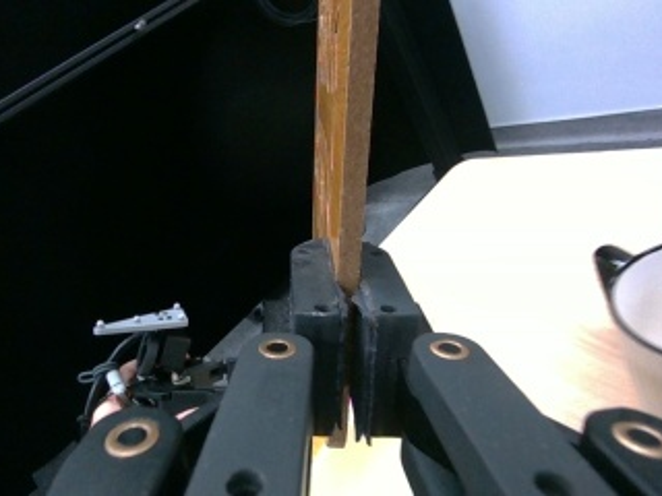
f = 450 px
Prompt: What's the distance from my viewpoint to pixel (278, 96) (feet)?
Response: 4.6 ft

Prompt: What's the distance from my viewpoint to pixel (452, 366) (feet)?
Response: 0.2 ft

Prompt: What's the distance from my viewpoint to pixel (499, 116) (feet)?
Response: 5.9 ft

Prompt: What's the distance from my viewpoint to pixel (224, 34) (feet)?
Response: 4.2 ft

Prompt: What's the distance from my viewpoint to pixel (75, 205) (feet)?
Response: 3.6 ft

